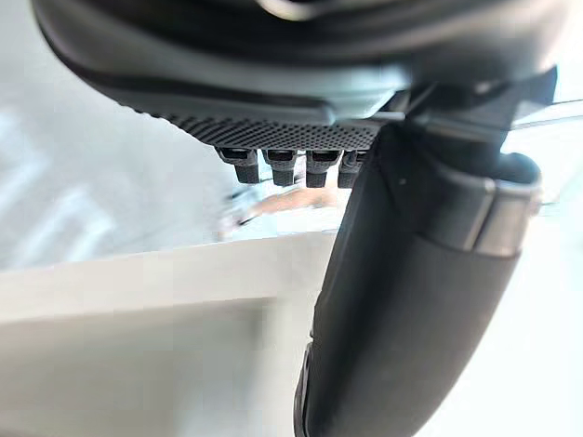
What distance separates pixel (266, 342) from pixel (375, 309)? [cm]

14.3

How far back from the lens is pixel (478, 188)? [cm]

4.2

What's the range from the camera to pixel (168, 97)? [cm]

5.5

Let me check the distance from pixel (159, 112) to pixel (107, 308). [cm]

16.1

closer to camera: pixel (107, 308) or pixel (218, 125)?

pixel (218, 125)

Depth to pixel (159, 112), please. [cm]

6.2

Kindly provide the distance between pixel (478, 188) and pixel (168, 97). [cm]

5.6

